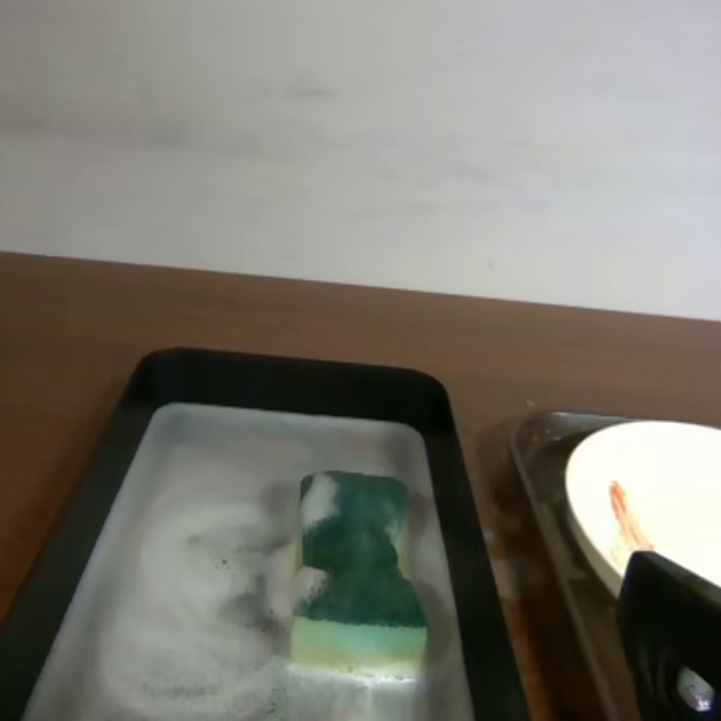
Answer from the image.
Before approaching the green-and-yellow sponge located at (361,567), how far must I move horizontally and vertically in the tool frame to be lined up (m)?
0.025 m right and 0.129 m down
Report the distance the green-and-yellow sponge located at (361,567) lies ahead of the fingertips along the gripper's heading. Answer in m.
0.140 m
